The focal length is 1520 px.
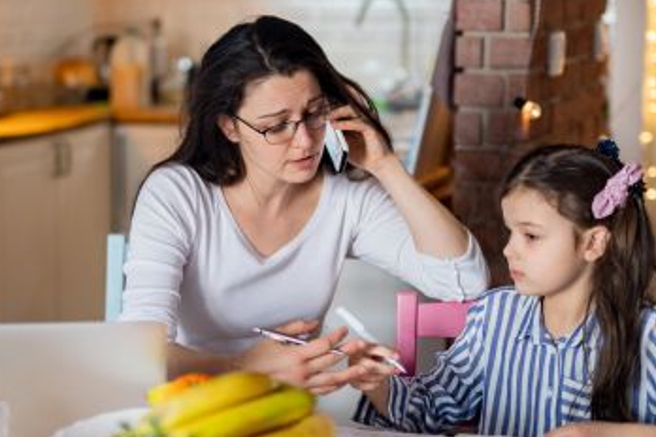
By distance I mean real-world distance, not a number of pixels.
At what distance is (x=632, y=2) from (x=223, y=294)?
3039 millimetres

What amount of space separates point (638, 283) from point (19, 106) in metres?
4.19

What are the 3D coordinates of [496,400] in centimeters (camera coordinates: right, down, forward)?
(28, 30, 251)

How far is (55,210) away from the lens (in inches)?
223

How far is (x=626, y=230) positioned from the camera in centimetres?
247

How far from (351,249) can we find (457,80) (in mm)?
1061

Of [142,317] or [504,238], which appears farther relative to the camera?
[504,238]

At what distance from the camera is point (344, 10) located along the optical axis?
21.7 ft

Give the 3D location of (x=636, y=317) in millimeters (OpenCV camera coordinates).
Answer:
(481, 155, 2406)

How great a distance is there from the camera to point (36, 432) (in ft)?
6.48

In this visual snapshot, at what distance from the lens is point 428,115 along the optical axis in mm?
4022

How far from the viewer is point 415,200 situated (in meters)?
2.75

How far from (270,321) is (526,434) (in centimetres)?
53

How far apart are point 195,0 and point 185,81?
554 mm

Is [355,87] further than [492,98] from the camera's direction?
No

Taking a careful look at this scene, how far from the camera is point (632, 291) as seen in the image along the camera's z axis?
7.96 feet

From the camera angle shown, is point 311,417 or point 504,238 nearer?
point 311,417

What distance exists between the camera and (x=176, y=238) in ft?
8.84

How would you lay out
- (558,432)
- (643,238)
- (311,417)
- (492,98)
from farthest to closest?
(492,98)
(643,238)
(558,432)
(311,417)

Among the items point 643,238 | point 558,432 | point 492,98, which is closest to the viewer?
point 558,432

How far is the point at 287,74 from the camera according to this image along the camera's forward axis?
8.80 feet

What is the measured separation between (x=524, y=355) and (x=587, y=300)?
134 millimetres

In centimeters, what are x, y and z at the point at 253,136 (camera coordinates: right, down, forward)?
(-13, -15, 269)
